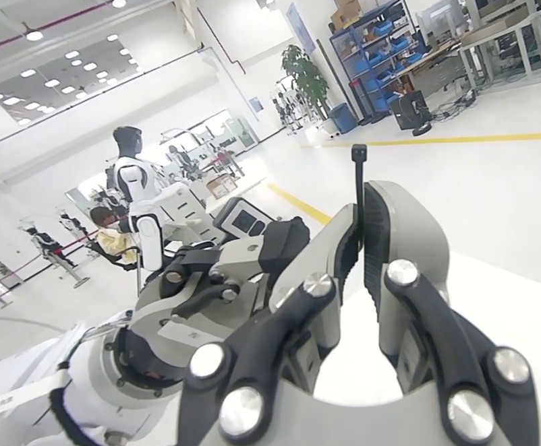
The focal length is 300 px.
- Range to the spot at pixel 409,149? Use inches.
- The camera is 117.3 in from the spot at pixel 409,149.
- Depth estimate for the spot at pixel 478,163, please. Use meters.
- Somewhere near 1.926 m.
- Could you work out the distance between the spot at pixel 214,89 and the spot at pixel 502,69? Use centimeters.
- Estimated: 641.5 cm.
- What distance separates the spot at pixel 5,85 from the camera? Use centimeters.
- The camera is 804.8 cm from the spot at pixel 5,85.
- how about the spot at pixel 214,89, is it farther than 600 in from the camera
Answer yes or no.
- no
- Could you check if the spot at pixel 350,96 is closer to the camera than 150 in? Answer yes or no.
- no
